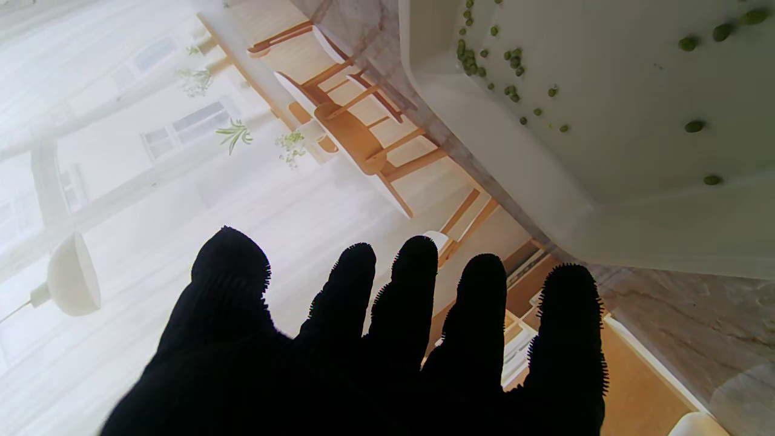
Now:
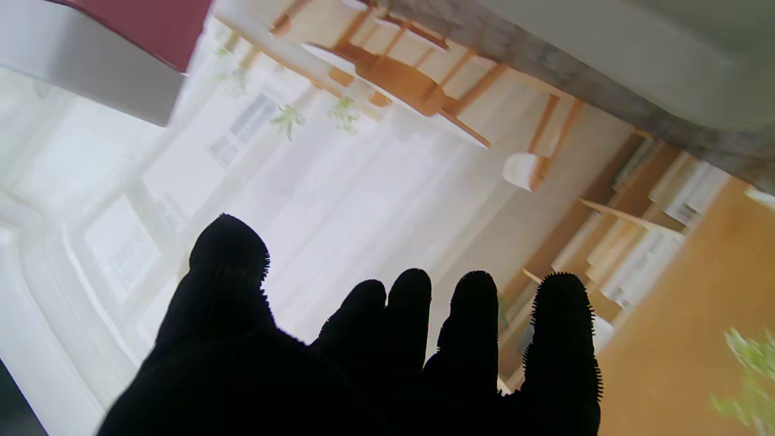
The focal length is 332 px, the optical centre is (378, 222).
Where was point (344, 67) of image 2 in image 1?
[305, 105]
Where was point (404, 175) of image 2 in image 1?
[328, 220]
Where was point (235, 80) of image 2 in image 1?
[197, 80]
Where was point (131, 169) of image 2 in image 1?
[48, 129]
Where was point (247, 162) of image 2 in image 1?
[179, 161]
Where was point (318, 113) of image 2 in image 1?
[267, 138]
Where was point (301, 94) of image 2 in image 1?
[257, 115]
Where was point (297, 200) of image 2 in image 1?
[216, 214]
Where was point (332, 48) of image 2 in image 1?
[300, 85]
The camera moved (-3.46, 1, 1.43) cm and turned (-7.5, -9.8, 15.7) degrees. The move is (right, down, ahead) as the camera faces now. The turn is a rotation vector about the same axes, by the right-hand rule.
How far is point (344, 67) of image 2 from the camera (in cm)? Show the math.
In image 1: (305, 105)
Lens distortion: small
Without the rotation = (305, 105) rotated by (7.5, 9.8, -15.7) degrees = (325, 76)
Parallax in x = 325 - 344 = -19 px
Pixels from centre = 325 - 378 = -53 px
Depth = (focal length * move right - pixels from centre * move ahead) / parallax = (332 * (-3.46) - (-53) * 1.43) / (-19) = (-1148.72 - (-75.79)) / (-19) = -1072.93 / (-19) = 56.5 cm
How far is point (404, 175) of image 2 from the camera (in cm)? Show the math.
In image 1: (328, 220)
Lens distortion: small
Without the rotation = (328, 220) rotated by (7.5, 9.8, -15.7) degrees = (380, 183)
Parallax in x = 380 - 404 = -24 px
Pixels from centre = 380 - 378 = 2 px
Depth = (focal length * move right - pixels from centre * move ahead) / parallax = (332 * (-3.46) - 2 * 1.43) / (-24) = (-1148.72 - 2.86) / (-24) = -1151.58 / (-24) = 48.0 cm
